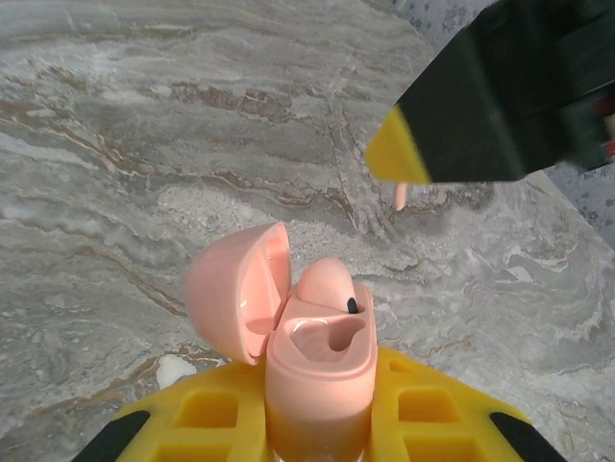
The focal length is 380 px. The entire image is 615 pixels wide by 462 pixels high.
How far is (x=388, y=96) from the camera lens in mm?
485

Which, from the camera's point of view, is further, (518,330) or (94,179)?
(518,330)

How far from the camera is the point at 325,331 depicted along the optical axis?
7.6 cm

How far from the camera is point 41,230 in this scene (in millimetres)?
225

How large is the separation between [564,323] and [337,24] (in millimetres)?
473

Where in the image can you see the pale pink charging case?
(317, 361)

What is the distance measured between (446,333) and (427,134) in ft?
0.724

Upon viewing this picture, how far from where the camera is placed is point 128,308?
0.733ft

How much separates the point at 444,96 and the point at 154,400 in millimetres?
137

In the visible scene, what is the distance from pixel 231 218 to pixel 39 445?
170 mm

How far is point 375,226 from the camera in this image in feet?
1.147

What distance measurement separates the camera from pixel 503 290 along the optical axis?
1.249 ft

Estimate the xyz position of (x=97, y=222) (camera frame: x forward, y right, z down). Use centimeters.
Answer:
(24.2, -13.9, -0.6)

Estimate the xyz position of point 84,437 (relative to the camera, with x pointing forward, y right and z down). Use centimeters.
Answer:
(18.4, -11.3, 10.2)

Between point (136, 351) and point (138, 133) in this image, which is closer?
point (136, 351)

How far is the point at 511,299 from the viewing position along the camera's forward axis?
14.94 inches

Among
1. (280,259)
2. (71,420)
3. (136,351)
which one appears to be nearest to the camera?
(280,259)

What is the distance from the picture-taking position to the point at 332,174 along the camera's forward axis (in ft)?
1.186
